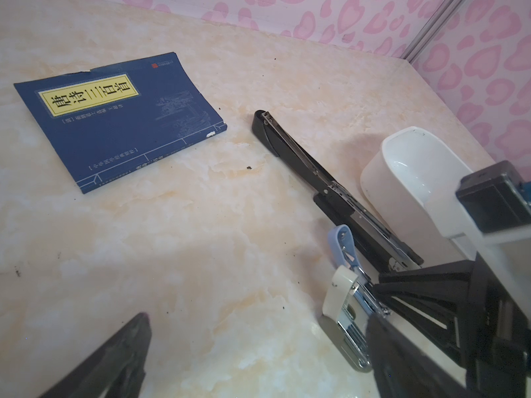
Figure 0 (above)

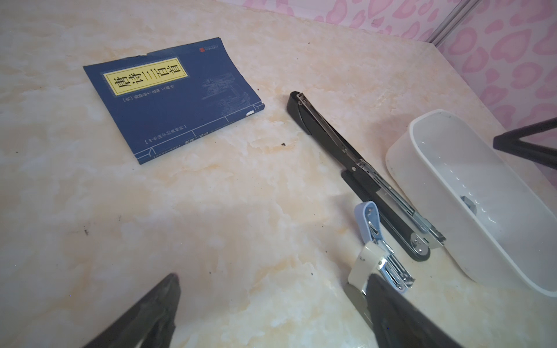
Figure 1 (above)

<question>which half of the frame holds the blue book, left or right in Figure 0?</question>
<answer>left</answer>
